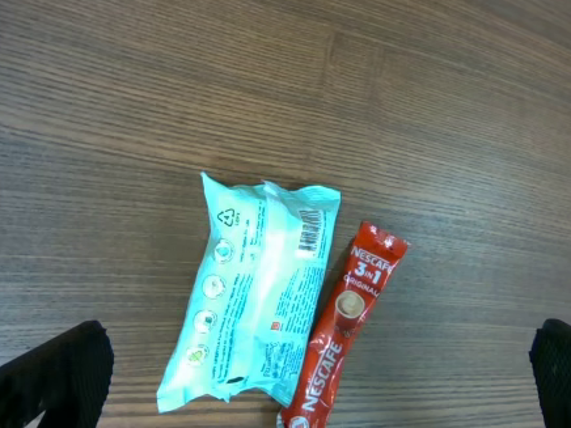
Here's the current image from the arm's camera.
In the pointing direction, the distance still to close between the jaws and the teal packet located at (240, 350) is 98 mm.
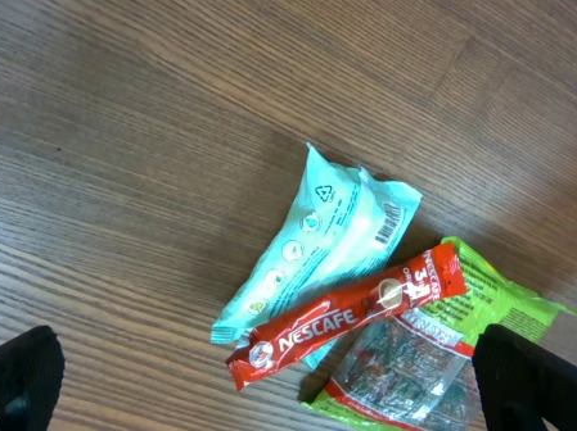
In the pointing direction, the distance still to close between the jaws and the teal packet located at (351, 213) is 129 mm.
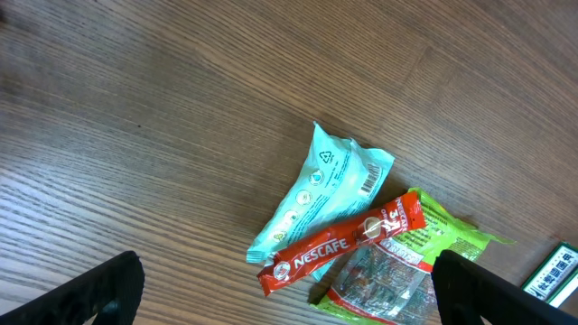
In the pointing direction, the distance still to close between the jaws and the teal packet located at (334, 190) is 126 mm.
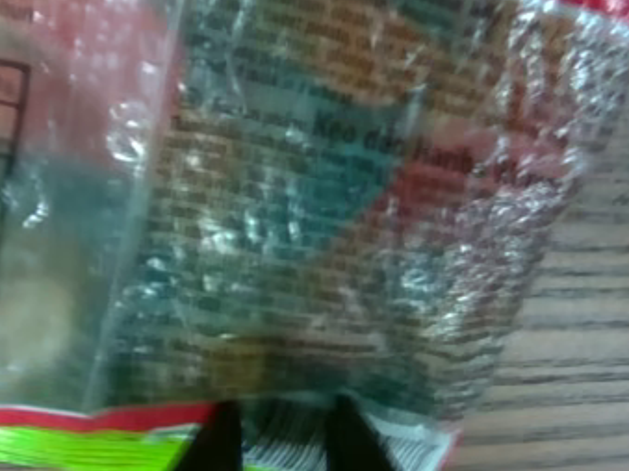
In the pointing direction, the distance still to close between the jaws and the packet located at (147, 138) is 8 mm.
